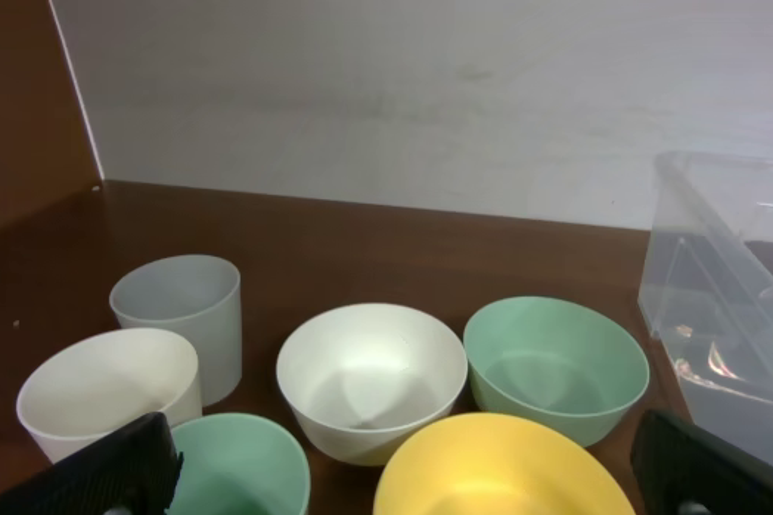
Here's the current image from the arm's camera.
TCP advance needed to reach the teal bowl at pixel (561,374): 0.218 m
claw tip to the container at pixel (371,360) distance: 0.265 m
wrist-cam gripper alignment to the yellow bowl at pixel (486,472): right by 0.042 m, down by 0.148 m
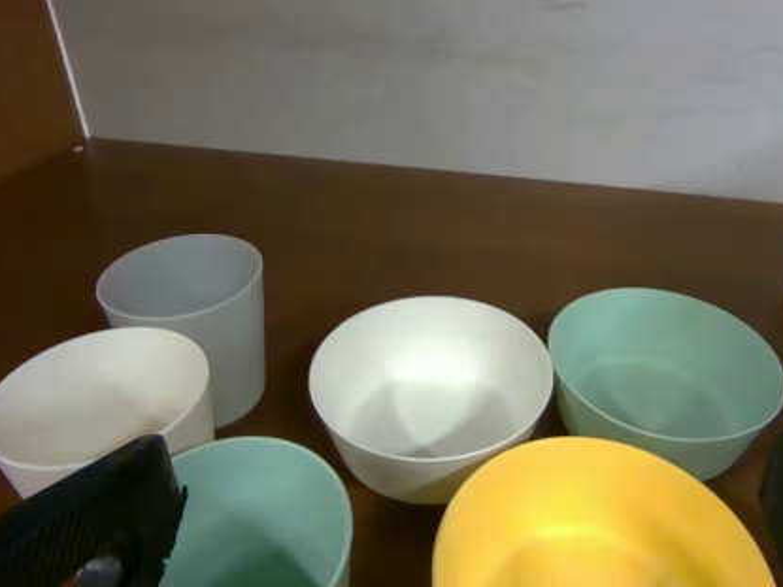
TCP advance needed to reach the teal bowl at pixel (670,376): 0.225 m
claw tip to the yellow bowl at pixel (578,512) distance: 0.194 m
